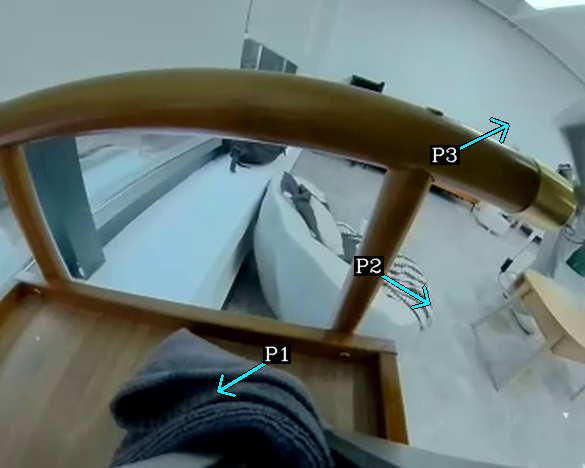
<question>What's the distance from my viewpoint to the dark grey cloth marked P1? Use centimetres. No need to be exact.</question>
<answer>8 cm</answer>
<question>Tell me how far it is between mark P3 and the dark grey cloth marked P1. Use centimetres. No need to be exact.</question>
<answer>410 cm</answer>
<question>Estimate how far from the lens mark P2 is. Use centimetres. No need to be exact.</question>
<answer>103 cm</answer>
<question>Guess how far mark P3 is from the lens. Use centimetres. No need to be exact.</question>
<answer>270 cm</answer>
